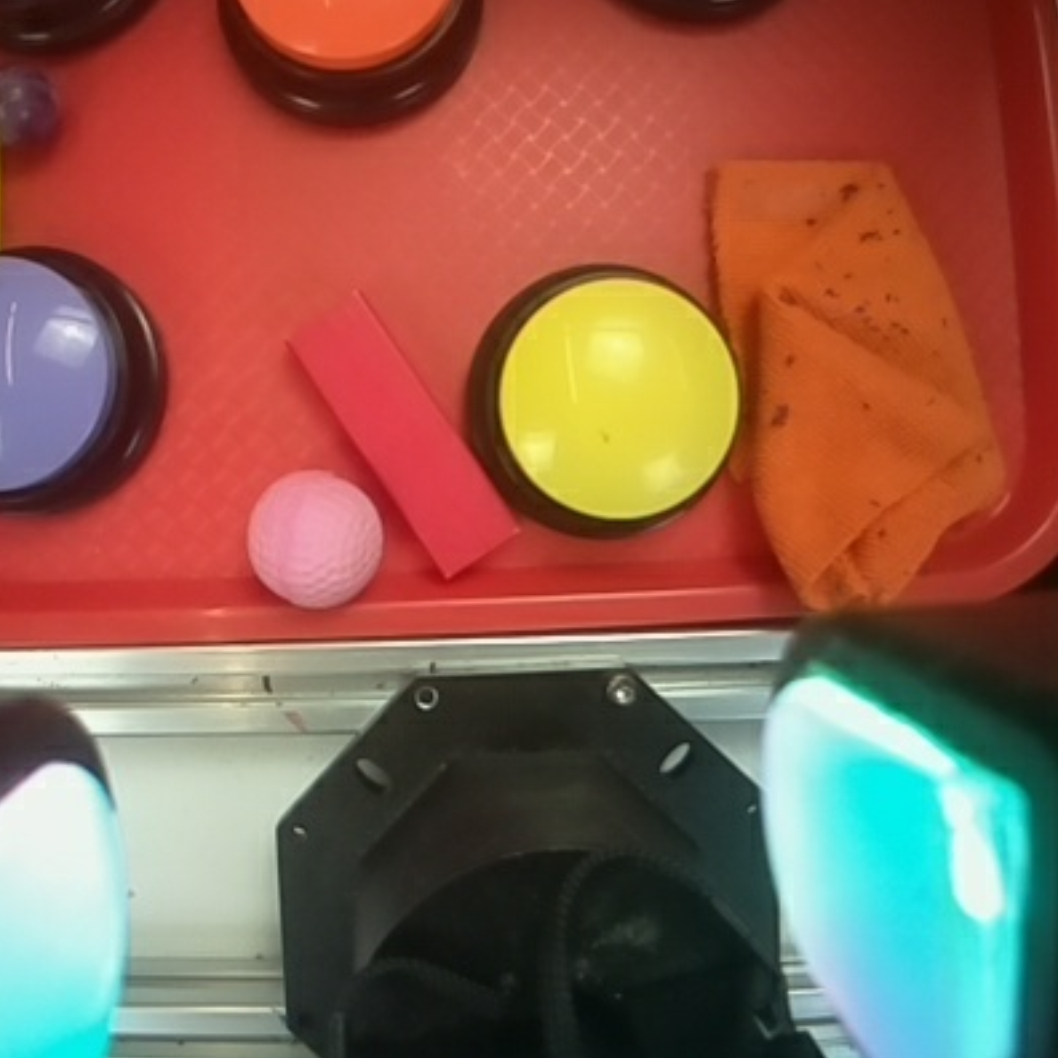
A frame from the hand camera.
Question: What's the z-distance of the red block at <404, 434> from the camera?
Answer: 27.8 centimeters

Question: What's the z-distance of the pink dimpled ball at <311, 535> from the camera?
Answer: 25.7 centimeters

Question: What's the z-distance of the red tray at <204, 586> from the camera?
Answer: 28.4 centimeters

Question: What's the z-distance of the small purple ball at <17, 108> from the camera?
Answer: 27.6 centimeters

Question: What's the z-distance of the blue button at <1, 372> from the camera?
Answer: 25.5 centimeters

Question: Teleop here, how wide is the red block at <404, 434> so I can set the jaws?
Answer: 2.8 centimeters

